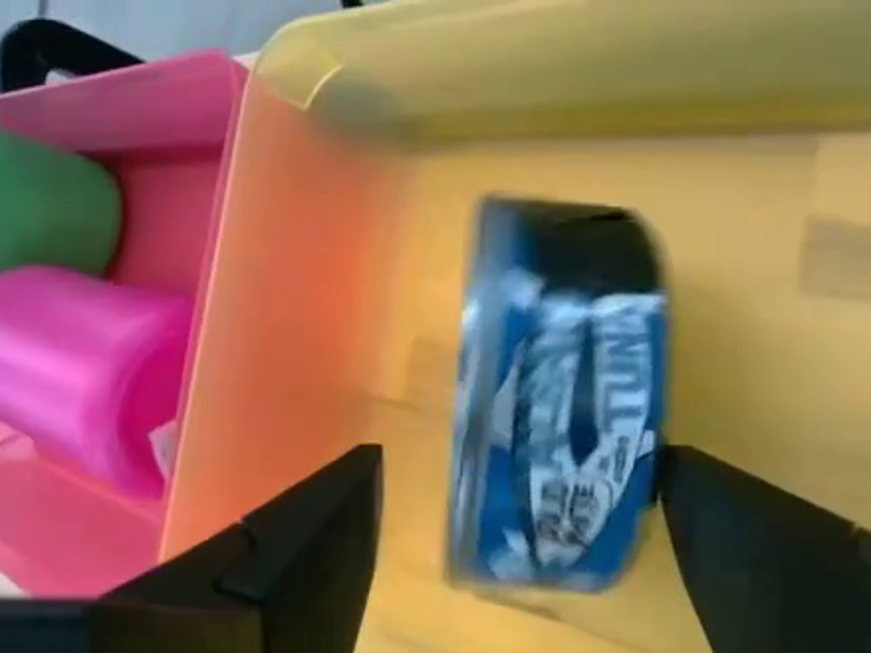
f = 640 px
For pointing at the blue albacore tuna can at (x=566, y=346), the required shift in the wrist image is up.
